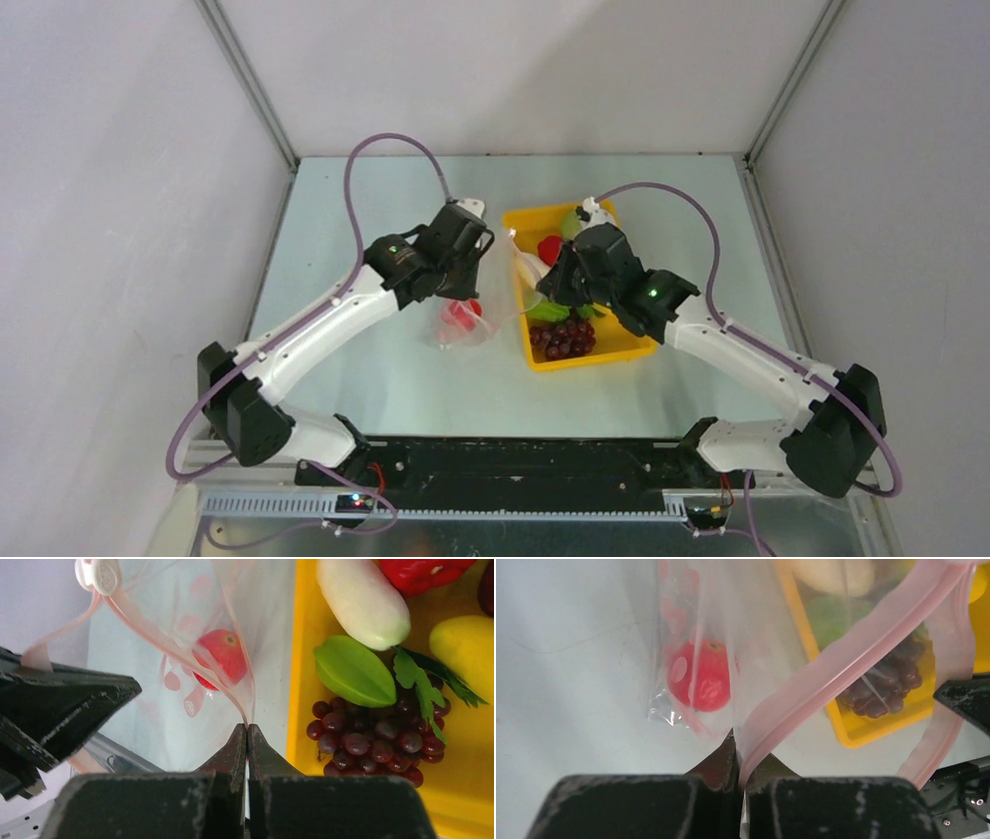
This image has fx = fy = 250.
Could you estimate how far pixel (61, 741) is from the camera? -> 17.1 cm
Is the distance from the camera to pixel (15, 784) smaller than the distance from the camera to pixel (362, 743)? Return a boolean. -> true
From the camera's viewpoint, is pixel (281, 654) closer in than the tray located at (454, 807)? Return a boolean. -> false
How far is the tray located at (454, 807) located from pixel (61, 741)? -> 33.7 cm
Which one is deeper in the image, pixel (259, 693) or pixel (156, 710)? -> pixel (156, 710)
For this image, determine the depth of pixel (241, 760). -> 9.1 cm
